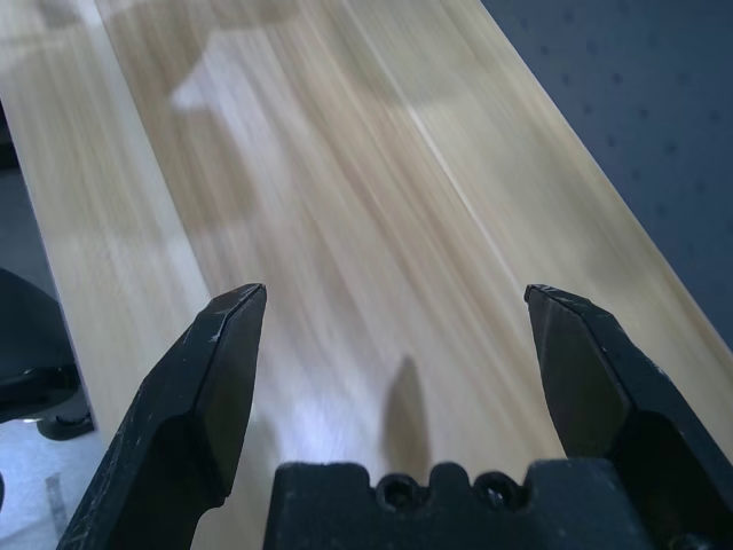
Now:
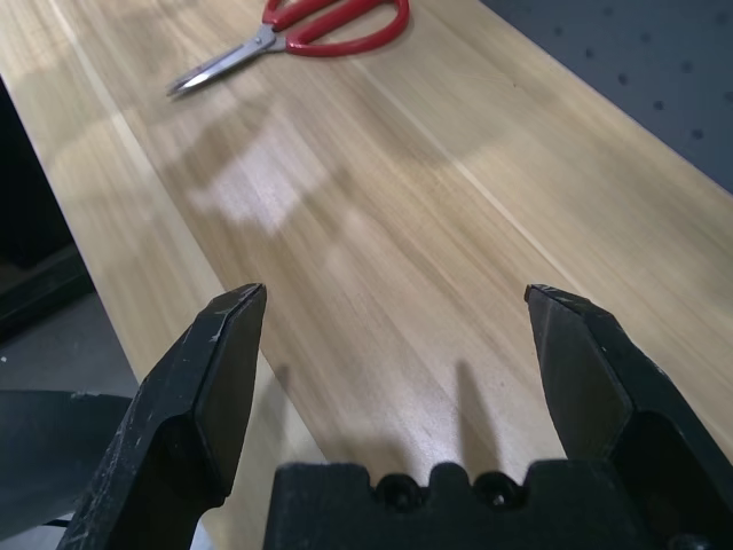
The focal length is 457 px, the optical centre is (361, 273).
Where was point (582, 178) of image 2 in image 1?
[514, 153]
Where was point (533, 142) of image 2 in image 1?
[480, 111]
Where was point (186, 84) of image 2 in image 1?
out of view
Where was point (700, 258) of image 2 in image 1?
[591, 244]
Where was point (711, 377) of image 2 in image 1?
hidden
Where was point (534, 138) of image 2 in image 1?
[482, 108]
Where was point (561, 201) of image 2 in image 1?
[492, 167]
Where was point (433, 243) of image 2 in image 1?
[371, 169]
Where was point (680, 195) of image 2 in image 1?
[588, 191]
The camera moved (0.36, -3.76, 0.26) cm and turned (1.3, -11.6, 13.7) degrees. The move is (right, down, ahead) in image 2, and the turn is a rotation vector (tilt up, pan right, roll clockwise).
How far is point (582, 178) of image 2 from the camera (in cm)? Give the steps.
Match in image 1: (514, 153)
Lens distortion: small
With the camera's turn undone = (514, 153) rotated by (-1.3, 11.6, -13.7) degrees = (588, 107)
Parallax in y = 107 - 178 = -71 px
Pixels from centre = 107 - 273 = -166 px
Depth = (focal length * move down - pixels from centre * move ahead) / parallax = (457 * (-3.76) - (-166) * 0.26) / (-71) = (-1718.32 - (-43.16)) / (-71) = -1675.16 / (-71) = 23.6 cm
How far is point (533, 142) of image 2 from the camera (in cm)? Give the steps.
Match in image 1: (480, 111)
Lens distortion: small
With the camera's turn undone = (480, 111) rotated by (-1.3, 11.6, -13.7) degrees = (539, 76)
Parallax in y = 76 - 142 = -66 px
Pixels from centre = 76 - 273 = -197 px
Depth = (focal length * move down - pixels from centre * move ahead) / parallax = (457 * (-3.76) - (-197) * 0.26) / (-66) = (-1718.32 - (-51.22)) / (-66) = -1667.1 / (-66) = 25.3 cm
